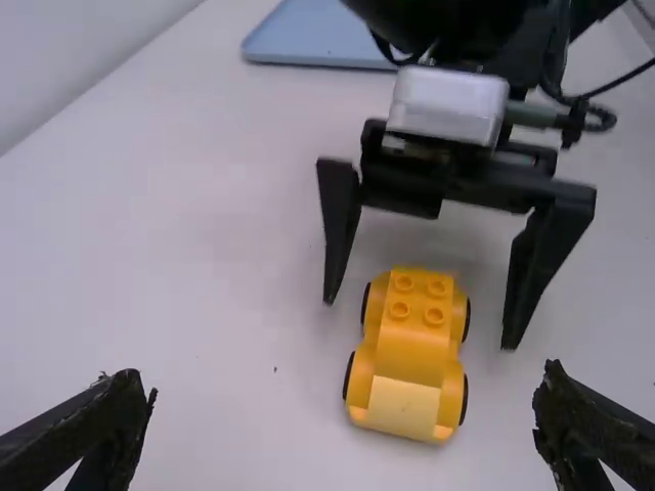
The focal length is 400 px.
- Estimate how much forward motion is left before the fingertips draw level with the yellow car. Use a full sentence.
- Along the tool axis, the yellow car sits beyond the tool tip by 7.8 cm.
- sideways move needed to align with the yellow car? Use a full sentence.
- Compared with the fingertips, the yellow car sits off to the side by 3.4 cm to the right.
